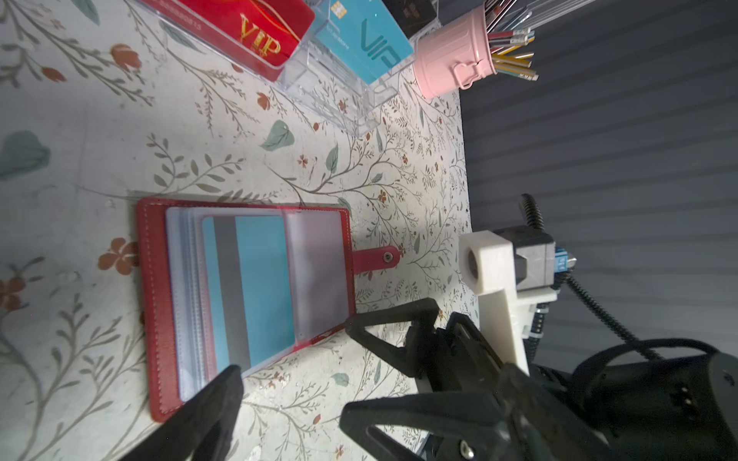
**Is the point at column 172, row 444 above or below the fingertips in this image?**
below

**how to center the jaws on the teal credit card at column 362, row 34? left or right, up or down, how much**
left by 2 millimetres, then up by 128 millimetres

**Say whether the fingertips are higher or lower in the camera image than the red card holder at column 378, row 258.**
lower

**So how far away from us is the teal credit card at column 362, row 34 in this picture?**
214 millimetres

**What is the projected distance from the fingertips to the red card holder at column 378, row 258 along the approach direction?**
164 millimetres

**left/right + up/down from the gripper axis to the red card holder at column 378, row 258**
right by 12 millimetres, then down by 55 millimetres

